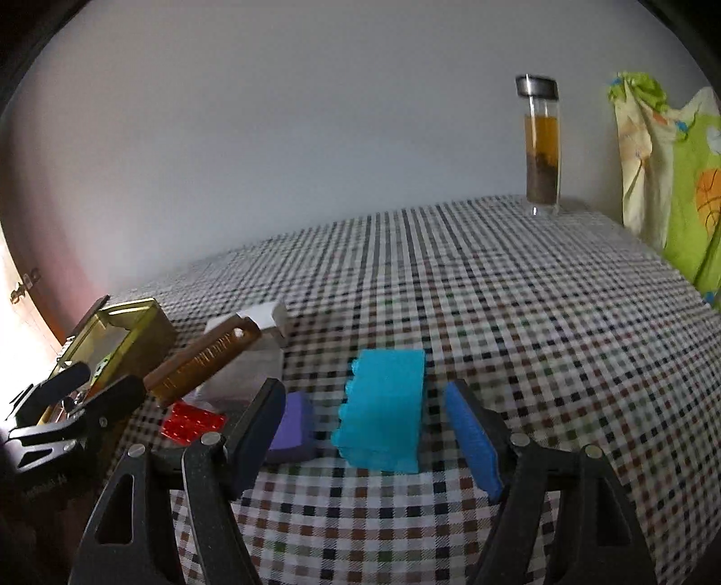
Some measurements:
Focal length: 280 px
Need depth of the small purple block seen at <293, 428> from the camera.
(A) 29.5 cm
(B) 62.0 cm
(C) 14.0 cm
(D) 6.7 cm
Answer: C
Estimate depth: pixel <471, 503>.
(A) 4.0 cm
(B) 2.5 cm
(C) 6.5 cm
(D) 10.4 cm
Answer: D
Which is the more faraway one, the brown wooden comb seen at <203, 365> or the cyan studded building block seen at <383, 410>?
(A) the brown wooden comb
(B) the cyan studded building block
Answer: A
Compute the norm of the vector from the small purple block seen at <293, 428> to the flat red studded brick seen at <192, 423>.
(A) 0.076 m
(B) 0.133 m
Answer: A
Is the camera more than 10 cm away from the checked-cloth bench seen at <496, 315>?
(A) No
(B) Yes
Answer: B
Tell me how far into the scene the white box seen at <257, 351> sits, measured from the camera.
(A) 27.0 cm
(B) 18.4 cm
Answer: B
